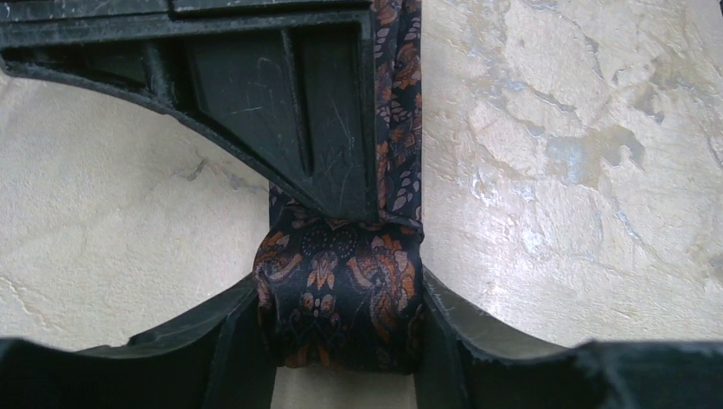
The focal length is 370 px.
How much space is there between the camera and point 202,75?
105 mm

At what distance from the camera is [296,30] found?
96 mm

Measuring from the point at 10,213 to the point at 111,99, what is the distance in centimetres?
6.6

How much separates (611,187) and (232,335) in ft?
0.56

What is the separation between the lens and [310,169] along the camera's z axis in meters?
0.12

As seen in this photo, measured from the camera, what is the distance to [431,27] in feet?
0.64

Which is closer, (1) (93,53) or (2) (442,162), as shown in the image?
(1) (93,53)

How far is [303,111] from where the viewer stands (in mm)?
108

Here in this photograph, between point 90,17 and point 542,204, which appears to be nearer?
point 90,17

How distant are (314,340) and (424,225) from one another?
0.07 meters

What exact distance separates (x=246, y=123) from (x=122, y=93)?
0.03 metres

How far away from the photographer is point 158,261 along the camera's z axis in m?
0.15

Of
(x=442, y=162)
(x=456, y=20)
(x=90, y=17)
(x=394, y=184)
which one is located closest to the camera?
(x=90, y=17)

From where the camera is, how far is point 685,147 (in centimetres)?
17.3

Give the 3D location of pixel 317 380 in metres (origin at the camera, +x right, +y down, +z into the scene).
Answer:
(-0.017, 0.067, 0.142)

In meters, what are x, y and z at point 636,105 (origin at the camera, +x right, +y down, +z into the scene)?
(0.135, -0.049, 0.180)

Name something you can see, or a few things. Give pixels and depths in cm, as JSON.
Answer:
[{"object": "coil", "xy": [335, 272], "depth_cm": 11.5}]

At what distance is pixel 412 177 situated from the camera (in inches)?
5.86
